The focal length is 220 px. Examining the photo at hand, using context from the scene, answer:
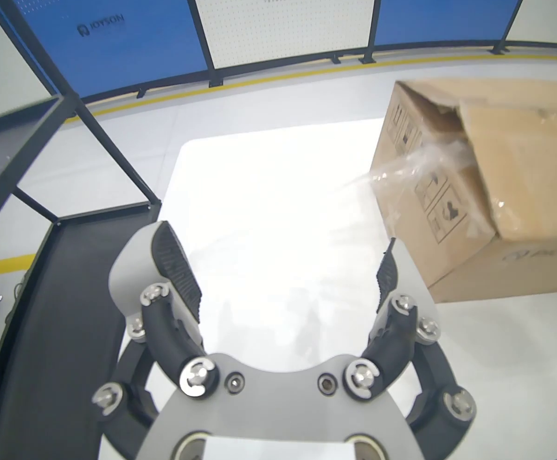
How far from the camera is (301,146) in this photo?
0.47m

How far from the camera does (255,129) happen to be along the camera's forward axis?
1.54m

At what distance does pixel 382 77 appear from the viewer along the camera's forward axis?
184.7 centimetres

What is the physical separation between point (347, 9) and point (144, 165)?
203.5 cm

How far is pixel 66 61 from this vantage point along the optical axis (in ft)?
5.32

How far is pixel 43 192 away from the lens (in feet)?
4.29

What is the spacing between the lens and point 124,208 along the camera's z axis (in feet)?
2.21

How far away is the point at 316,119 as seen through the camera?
1.57 m

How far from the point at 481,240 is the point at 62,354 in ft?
2.45

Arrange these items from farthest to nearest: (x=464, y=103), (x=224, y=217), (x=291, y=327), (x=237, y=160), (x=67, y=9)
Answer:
(x=67, y=9) > (x=237, y=160) > (x=224, y=217) > (x=291, y=327) > (x=464, y=103)

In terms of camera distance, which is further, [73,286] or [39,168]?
[39,168]

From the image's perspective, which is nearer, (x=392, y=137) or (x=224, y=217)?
(x=392, y=137)

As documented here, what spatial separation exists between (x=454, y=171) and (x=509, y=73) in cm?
290.8

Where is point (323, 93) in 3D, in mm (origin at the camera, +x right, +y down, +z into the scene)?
(369, -1116, 1767)

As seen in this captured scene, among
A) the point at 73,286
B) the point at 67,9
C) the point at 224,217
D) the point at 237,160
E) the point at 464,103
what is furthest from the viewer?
the point at 67,9

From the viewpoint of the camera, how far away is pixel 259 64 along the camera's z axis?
1.98 metres

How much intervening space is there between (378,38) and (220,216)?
2495mm

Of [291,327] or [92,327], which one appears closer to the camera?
[291,327]

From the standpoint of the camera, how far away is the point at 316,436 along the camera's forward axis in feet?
0.17

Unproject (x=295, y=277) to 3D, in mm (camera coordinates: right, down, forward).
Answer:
(24, 66, 307)

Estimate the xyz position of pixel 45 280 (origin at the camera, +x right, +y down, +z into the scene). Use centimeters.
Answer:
(-63.1, 13.7, 56.6)

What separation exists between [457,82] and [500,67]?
284.4 centimetres
